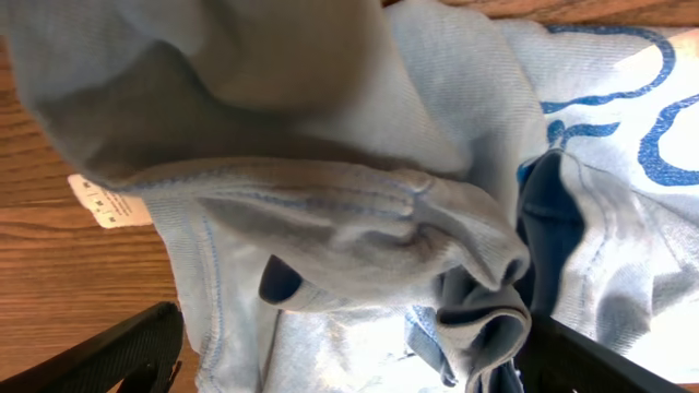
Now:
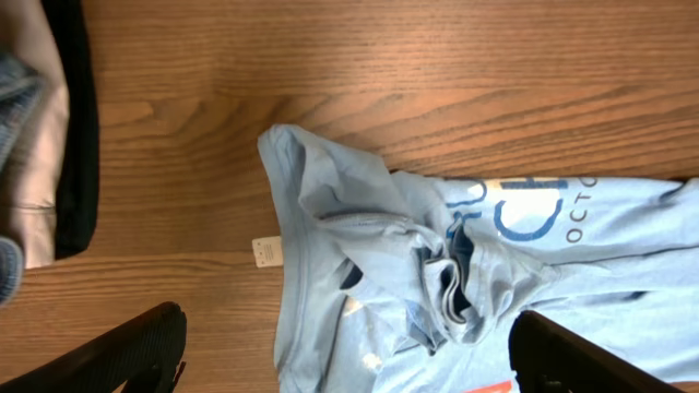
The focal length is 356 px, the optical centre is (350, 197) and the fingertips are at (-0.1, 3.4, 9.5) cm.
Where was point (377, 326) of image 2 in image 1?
[346, 338]
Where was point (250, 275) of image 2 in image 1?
[118, 246]
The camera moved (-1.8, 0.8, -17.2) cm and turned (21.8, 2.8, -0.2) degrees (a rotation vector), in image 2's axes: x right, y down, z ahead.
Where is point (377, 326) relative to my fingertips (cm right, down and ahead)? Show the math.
In image 1: (346, 338)
Lens distortion: small
Corrected for the turn = (346, 338) rotated by (-21.8, -2.8, 0.2) degrees = (324, 534)
Shift in y = 534 − 326 = 208 px
Pixels from centre = 534 − 197 = 337 px
Depth = (focal length × move down − pixels from centre × move ahead) / shift = (356 × 0.8 − 337 × (-17.2)) / 208 = (284.8 − (-5796.4)) / 208 = 6081.2 / 208 = 29.2 cm
Right of the camera = (x − centre x) × depth / focal length = (377 − 350) × 29.2 / 356 = 2.2 cm
Down from the camera = (y − centre y) × depth / focal length = (326 − 197) × 29.2 / 356 = 10.6 cm
Offset = (right, down, depth) − fingertips = (2.2, 10.6, 29.2) − (-0.1, 3.4, 9.5) = (2.3, 7.2, 19.7) cm
Would the fingertips close on that exact spot? no
